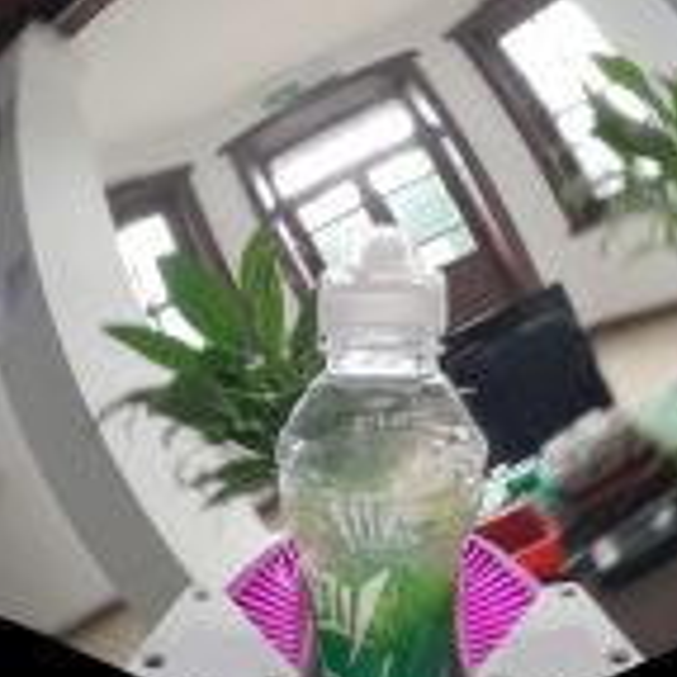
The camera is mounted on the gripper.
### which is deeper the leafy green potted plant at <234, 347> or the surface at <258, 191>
the surface at <258, 191>

